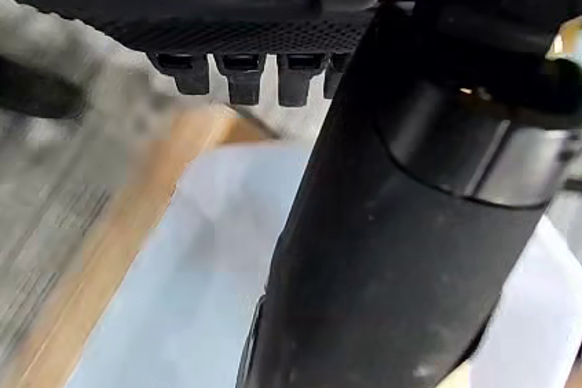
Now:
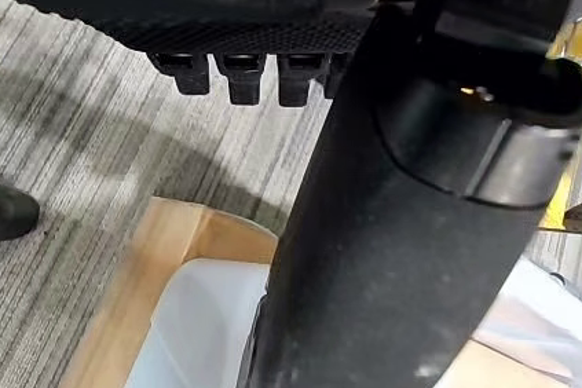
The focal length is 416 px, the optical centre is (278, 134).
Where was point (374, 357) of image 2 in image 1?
on the gripper
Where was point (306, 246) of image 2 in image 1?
on the gripper
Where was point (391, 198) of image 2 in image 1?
on the gripper
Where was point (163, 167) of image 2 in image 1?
hidden
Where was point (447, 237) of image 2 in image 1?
on the gripper
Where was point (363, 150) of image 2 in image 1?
on the gripper
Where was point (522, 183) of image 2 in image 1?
on the gripper
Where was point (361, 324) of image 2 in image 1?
on the gripper
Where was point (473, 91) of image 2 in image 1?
on the gripper
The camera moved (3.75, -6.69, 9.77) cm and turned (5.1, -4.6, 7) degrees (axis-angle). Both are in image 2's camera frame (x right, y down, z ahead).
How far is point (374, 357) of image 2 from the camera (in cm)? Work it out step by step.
In image 1: it moves with the camera, so can't triangulate
Estimated depth ≈ 7.5 cm
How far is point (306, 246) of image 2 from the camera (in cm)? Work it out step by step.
In image 1: it moves with the camera, so can't triangulate
Estimated depth ≈ 7.2 cm
